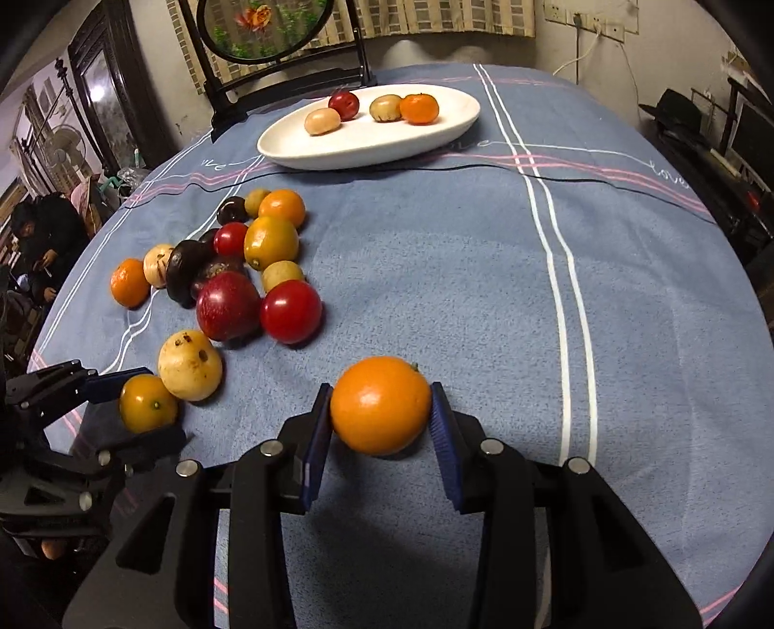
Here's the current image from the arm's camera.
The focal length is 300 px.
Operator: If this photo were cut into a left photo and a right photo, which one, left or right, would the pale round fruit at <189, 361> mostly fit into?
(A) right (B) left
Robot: B
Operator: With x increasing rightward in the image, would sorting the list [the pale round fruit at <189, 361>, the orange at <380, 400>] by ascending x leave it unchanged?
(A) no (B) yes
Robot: B
